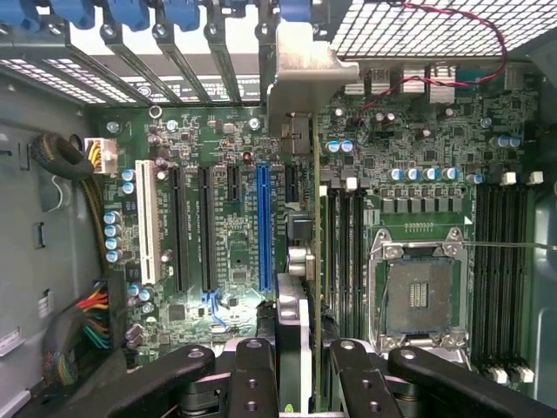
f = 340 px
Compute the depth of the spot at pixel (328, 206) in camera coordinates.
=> 24.7 cm
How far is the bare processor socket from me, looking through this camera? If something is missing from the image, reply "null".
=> 25.9 cm
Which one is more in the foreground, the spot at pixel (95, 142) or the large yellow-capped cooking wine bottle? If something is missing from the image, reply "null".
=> null
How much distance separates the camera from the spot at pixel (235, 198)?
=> 24.1 cm
